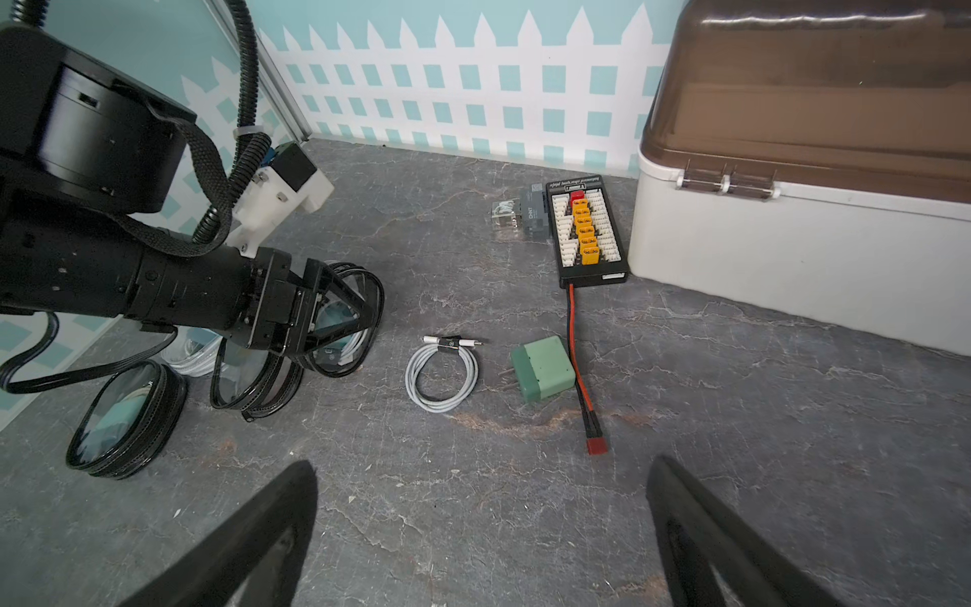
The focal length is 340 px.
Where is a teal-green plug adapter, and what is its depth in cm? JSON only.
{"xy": [541, 369], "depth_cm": 28.6}
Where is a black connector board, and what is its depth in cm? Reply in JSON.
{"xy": [586, 231], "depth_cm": 36.1}
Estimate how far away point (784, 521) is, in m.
0.224
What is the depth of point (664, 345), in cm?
30.5
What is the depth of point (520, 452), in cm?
27.9
